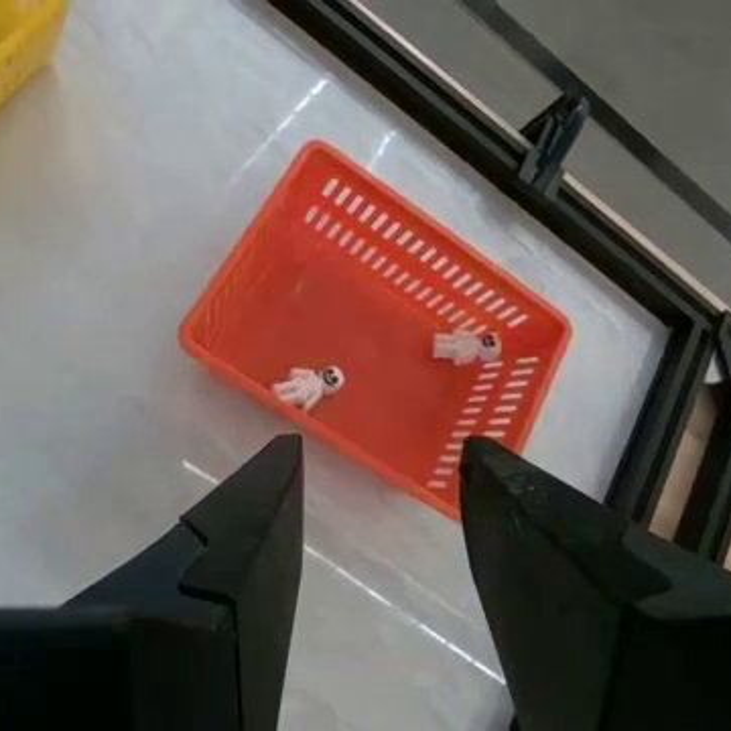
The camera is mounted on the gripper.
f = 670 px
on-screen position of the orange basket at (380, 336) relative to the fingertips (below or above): above
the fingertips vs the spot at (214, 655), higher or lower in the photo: higher
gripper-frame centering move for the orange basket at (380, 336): 0.5 in to the right / 2.1 in down
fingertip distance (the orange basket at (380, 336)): 9.3 in
